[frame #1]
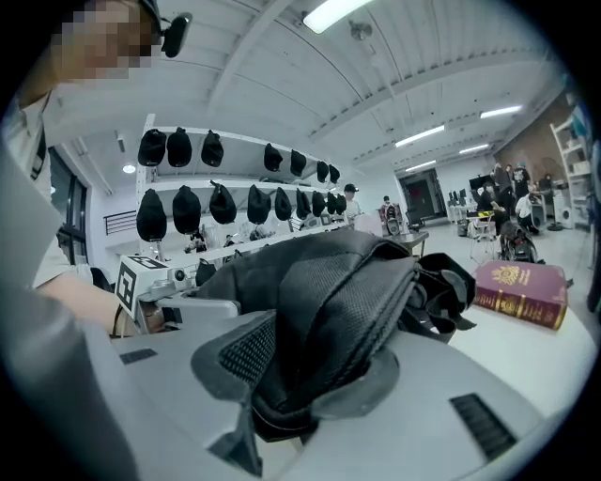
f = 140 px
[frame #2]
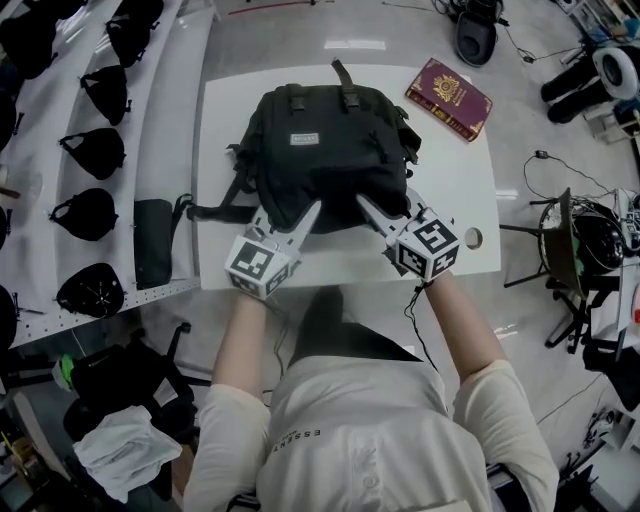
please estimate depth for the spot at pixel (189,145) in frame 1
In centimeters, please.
60 cm
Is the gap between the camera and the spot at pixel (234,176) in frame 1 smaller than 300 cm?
yep
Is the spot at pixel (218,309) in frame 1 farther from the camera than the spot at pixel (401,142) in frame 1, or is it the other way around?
the spot at pixel (401,142) in frame 1
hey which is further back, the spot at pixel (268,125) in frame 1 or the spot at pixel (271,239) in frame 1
the spot at pixel (268,125) in frame 1
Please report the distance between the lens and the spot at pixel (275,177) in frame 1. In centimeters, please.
142 cm
